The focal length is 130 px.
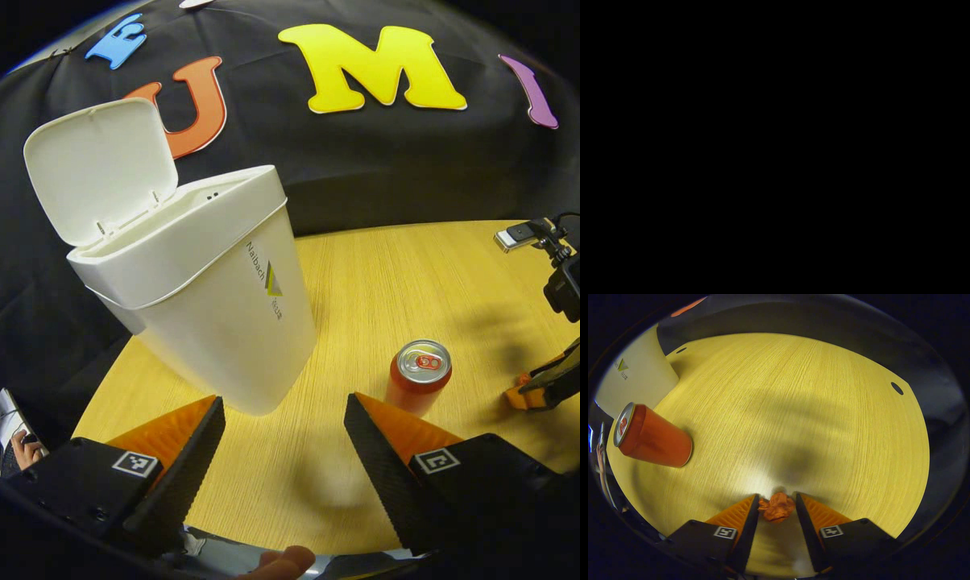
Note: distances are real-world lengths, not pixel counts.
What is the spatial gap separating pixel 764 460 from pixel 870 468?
14.8 cm

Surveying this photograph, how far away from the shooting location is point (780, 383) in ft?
0.610

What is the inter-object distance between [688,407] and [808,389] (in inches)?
7.99

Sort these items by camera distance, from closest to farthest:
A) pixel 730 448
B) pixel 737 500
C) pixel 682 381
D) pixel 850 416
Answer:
pixel 737 500
pixel 730 448
pixel 850 416
pixel 682 381

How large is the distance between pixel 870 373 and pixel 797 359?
0.199m

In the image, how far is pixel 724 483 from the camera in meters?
0.133

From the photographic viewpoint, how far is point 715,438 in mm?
152

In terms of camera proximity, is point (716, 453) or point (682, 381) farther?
point (682, 381)

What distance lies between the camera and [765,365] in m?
0.203

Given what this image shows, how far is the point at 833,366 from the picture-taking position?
0.701 feet

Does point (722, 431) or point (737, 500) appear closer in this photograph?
point (737, 500)

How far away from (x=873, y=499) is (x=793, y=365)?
29.3 cm

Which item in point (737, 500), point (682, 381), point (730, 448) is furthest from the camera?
point (682, 381)

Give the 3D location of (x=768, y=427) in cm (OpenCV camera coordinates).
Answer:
(-1.3, -1.4, 15.9)

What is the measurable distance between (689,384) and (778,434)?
21.8cm

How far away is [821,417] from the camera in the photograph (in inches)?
6.54

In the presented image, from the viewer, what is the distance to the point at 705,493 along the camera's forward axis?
127 mm

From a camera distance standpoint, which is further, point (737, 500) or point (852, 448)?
point (852, 448)

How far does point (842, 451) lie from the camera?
0.492 ft

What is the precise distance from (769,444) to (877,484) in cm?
17.2

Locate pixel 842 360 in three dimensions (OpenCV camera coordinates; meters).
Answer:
(0.154, -0.215, 0.228)

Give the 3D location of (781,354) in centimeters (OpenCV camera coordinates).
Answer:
(0.6, -20.3, 22.1)

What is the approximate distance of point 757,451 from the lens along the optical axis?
0.485 feet
